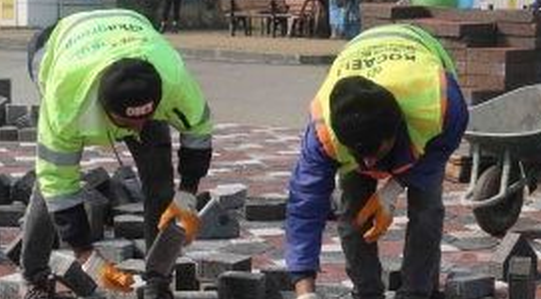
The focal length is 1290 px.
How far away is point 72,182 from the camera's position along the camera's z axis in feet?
16.8

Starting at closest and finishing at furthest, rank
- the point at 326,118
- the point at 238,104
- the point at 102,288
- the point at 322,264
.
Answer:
the point at 326,118
the point at 102,288
the point at 322,264
the point at 238,104

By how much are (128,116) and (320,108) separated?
2.32ft

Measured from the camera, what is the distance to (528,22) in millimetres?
9728

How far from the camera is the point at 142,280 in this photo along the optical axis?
5.86m

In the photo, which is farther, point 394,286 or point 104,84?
point 394,286

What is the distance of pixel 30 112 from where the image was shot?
11599 mm

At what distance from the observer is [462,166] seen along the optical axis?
8.95 metres

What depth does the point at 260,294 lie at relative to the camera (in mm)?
5357

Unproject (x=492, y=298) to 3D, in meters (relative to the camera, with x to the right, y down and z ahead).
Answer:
(1.00, 0.68, 5.84)

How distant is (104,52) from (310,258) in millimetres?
1124

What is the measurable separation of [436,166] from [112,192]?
3122mm

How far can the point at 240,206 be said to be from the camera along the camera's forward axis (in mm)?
7865

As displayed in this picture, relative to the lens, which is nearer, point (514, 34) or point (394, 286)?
point (394, 286)

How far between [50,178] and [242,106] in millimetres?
9384

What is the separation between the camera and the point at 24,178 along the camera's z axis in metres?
7.76

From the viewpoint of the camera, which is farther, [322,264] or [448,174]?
[448,174]

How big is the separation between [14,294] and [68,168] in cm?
94

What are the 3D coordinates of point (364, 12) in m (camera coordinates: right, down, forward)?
(0.80, -1.18, 11.12)

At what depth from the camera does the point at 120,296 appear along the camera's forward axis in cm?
568

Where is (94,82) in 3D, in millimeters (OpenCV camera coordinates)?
(-644, -249, 4880)

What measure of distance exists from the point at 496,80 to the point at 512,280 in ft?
13.6

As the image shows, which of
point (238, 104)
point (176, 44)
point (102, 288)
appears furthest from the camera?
point (176, 44)
